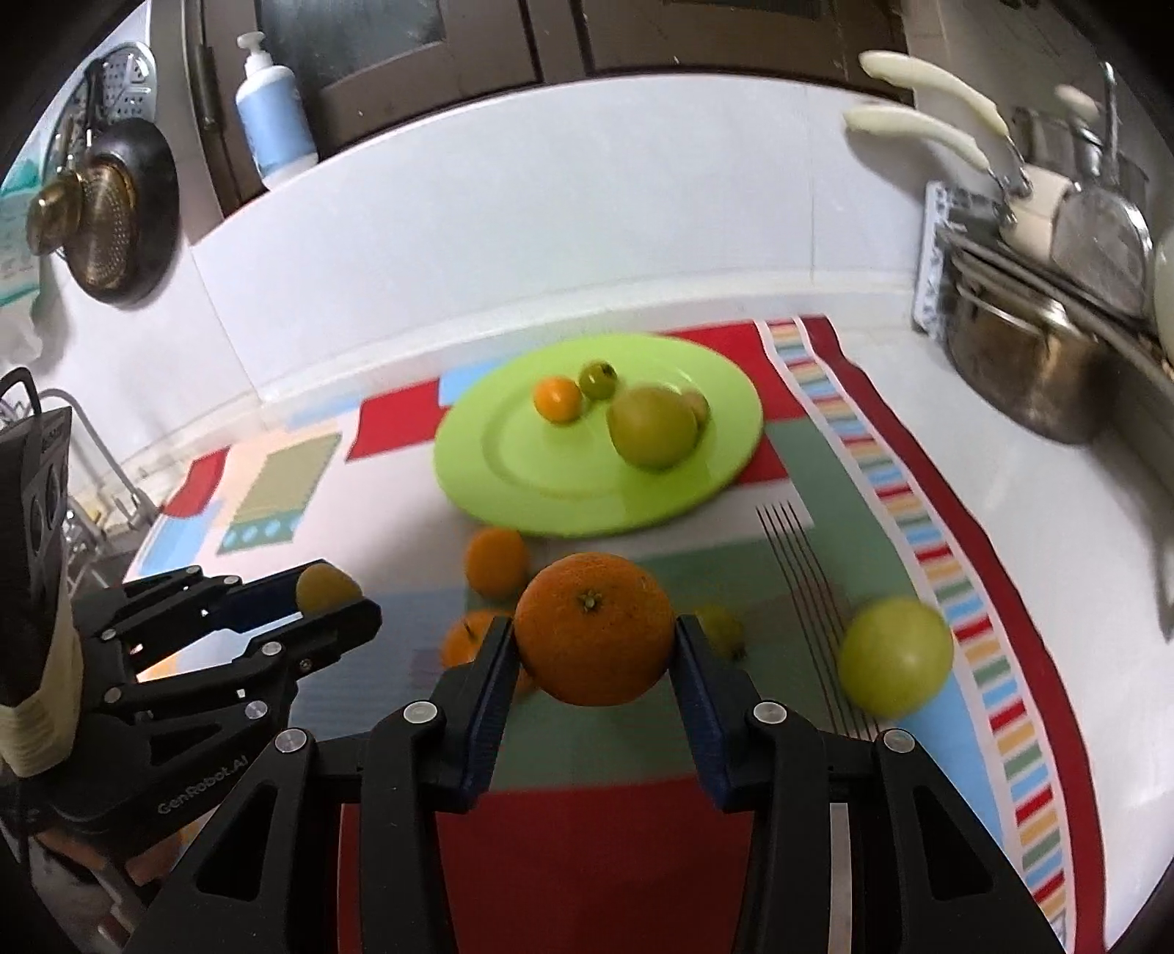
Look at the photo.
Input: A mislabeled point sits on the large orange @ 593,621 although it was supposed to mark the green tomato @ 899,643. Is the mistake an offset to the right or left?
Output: left
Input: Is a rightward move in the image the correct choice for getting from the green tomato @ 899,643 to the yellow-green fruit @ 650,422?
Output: no
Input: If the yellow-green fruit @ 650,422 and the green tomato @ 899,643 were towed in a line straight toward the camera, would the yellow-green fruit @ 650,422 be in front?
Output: no
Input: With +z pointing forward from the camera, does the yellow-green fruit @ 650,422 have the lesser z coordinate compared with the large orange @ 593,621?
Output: no
